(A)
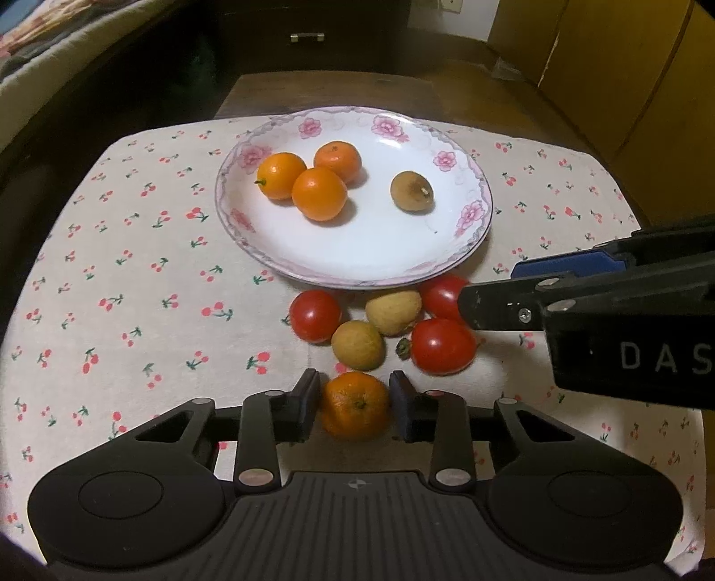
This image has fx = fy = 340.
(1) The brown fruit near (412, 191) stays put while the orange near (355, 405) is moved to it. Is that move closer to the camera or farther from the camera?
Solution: farther
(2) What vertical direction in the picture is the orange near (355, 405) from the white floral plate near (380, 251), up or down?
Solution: down
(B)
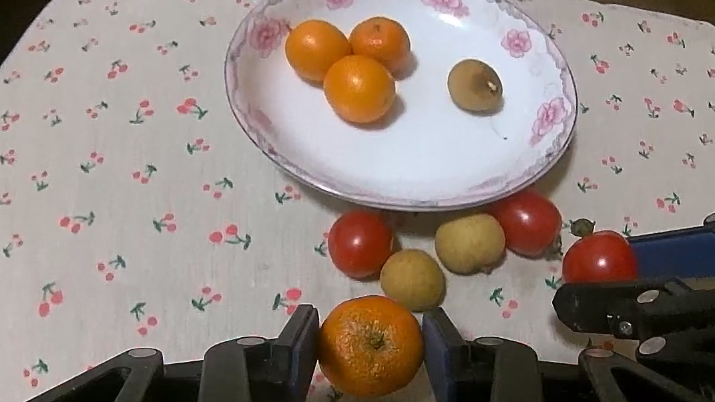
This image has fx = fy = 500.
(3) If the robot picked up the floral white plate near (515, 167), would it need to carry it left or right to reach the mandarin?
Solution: left
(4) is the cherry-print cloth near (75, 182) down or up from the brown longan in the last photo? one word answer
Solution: down
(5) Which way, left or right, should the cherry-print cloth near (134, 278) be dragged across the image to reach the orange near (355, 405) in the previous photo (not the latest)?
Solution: right
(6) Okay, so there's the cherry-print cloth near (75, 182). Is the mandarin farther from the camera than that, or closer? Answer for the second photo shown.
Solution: closer
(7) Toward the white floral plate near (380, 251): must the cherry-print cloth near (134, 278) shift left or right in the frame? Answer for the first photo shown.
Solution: right
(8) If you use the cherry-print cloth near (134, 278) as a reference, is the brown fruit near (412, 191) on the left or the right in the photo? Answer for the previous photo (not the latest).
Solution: right
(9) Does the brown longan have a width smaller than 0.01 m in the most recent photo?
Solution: no
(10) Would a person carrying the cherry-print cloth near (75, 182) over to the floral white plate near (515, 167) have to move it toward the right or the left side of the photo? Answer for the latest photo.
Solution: right
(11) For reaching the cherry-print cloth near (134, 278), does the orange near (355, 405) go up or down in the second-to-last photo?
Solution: up
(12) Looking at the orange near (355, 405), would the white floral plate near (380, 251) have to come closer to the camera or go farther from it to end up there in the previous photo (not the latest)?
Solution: closer
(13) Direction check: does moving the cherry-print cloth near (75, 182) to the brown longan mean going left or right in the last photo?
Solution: right
